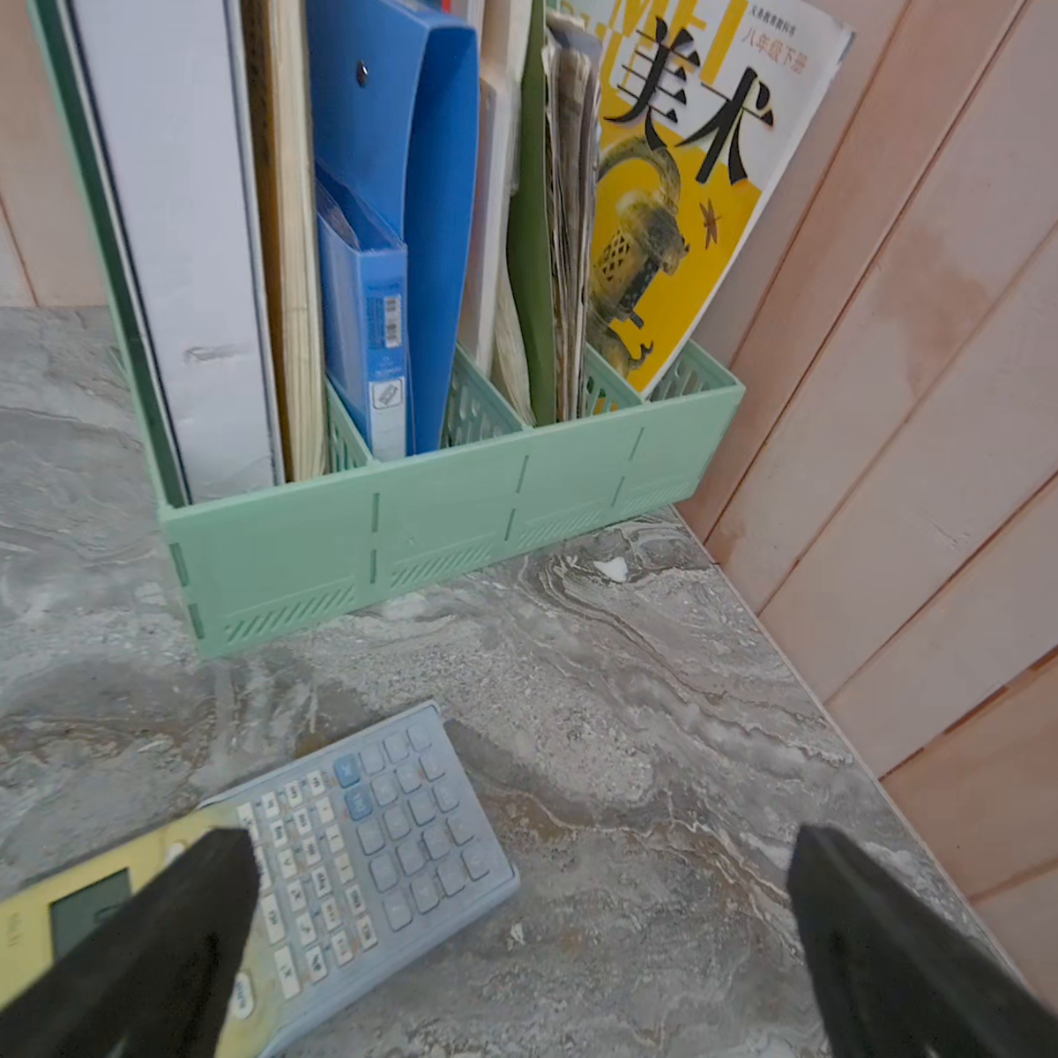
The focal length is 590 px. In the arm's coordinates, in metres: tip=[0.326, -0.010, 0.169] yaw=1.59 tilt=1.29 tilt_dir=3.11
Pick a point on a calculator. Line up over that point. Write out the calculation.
Calculator: at (373, 853)
Spot straight below the gripper: (449, 1047)
Error right in the image ≈ -0.036 m
Error up in the image ≈ 0.051 m
Image right, in the arm's axes = (cos(yaw), sin(yaw)) = (cos(1.59), sin(1.59)) = (-0.019, 1.000)
Image up, in the arm's axes = (-sin(yaw), cos(yaw)) = (-1.000, -0.019)
Move = error right × image right + error up × image up = -0.036 × (-0.019, 1.000) + 0.051 × (-1.000, -0.019) = (-0.050, -0.037) m
New position = tip + move = (0.326, -0.010) + (-0.050, -0.037) = (0.276, -0.047) m
Distance to move = √((-0.050)² + (-0.037)²) = 0.062 m
Lined up already (within 0.02 m)? 0.062 ≥ 0.02, so no
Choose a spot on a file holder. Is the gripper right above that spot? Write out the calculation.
File holder: at (448, 540)
Spot straight below the gripper: (449, 1047)
Error right in the image ≈ -0.024 m
Error up in the image ≈ 0.191 m
Image right, in the arm's axes = (cos(yaw), sin(yaw)) = (cos(1.59), sin(1.59)) = (-0.019, 1.000)
Image up, in the arm's axes = (-sin(yaw), cos(yaw)) = (-1.000, -0.019)
Move = error right × image right + error up × image up = -0.024 × (-0.019, 1.000) + 0.191 × (-1.000, -0.019) = (-0.191, -0.028) m
New position = tip + move = (0.326, -0.010) + (-0.191, -0.028) = (0.135, -0.038) m
Distance to move = √((-0.191)² + (-0.028)²) = 0.193 m
Lined up (within 0.02 m)? 0.193 ≥ 0.02, so no
